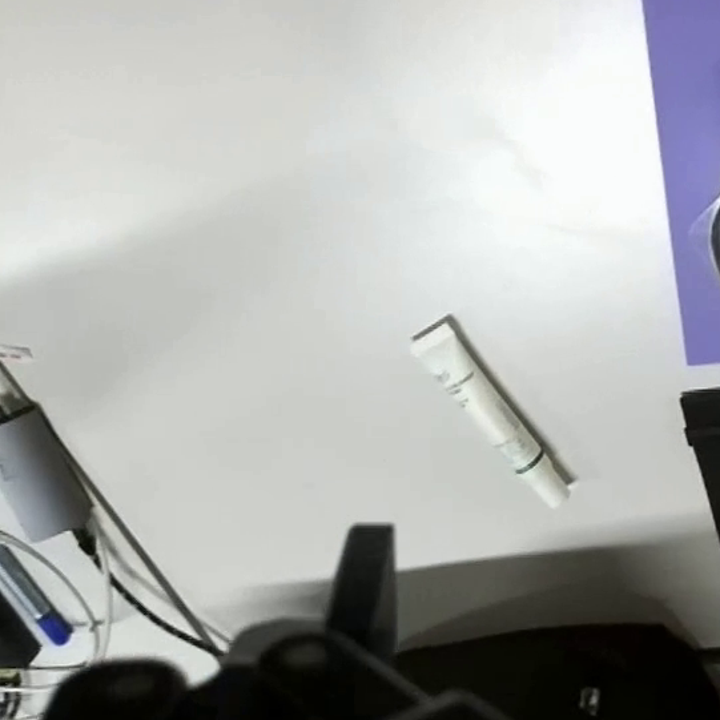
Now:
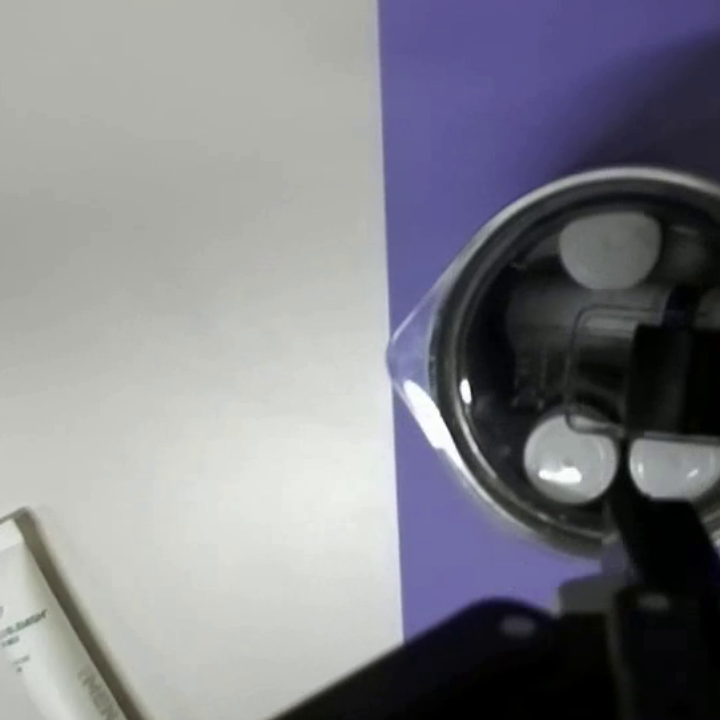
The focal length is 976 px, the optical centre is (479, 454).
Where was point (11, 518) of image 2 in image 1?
[444, 321]
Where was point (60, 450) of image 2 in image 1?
[467, 280]
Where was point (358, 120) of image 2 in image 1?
[632, 63]
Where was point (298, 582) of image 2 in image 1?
[619, 338]
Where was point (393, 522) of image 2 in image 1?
[674, 297]
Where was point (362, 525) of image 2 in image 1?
[655, 300]
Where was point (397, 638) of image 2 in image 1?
[682, 363]
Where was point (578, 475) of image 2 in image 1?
out of view
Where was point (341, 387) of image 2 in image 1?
[635, 223]
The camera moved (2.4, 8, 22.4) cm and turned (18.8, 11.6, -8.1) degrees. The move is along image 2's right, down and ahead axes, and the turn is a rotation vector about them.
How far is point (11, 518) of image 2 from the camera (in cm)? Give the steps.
Match in image 1: (444, 321)
Lens distortion: small
Corrected for the turn = (444, 321) rotated by (-18.8, -11.6, 8.1) degrees = (236, 627)
Shift in x = 236 - 11 = 225 px
Pixels from centre = 236 - 479 = -243 px
Depth = (focal length * move right - pixels from centre * move ahead) / shift = (976 * 2.4 - (-243) * 22.4) / 225 = (2342.4 - (-5443.2)) / 225 = 7785.6 / 225 = 34.6 cm
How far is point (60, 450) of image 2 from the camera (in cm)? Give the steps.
Match in image 1: (467, 280)
Lens distortion: small
Corrected for the turn = (467, 280) rotated by (-18.8, -11.6, 8.1) degrees = (268, 589)
Shift in x = 268 - 60 = 208 px
Pixels from centre = 268 - 479 = -211 px
Depth = (focal length * move right - pixels from centre * move ahead) / shift = (976 * 2.4 - (-211) * 22.4) / 208 = (2342.4 - (-4726.4)) / 208 = 7068.8 / 208 = 34.0 cm
